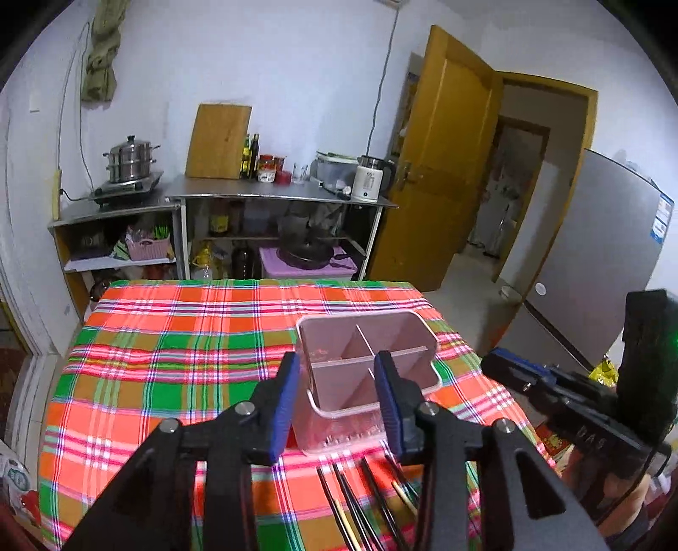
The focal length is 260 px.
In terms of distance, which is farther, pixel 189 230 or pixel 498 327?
pixel 498 327

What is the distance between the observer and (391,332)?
1.014ft

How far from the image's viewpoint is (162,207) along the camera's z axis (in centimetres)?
86.9

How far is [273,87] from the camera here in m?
1.127

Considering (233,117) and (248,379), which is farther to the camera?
(233,117)

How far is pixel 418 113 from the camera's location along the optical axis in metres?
1.189

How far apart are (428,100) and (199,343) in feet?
5.299

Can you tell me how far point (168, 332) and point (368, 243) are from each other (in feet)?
4.168

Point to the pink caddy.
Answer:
(369,360)

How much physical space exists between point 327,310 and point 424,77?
57.56 inches

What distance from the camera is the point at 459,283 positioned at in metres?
2.455

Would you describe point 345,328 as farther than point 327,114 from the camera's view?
No

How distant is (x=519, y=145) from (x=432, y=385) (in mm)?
3820

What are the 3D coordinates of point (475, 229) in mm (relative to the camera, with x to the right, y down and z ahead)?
(1998, -884, 3261)

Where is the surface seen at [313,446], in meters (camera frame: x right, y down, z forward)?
(-0.024, 0.174, 0.256)

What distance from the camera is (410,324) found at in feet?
1.001

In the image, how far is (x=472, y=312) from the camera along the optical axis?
2033mm

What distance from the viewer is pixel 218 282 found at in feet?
1.682
